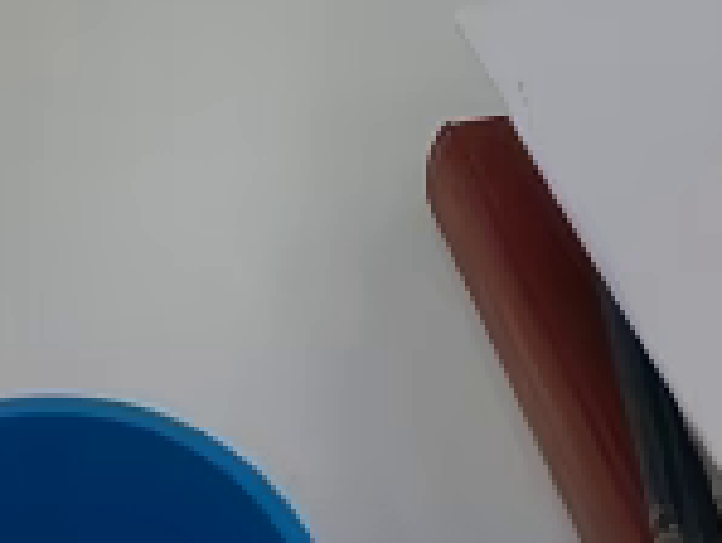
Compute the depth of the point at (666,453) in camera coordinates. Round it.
It's about 0.46 metres away.
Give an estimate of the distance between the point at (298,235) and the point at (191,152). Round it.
Looks like 0.07 metres.
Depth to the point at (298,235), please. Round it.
Roughly 0.60 metres from the viewpoint.
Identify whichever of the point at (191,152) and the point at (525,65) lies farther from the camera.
My answer is the point at (191,152).
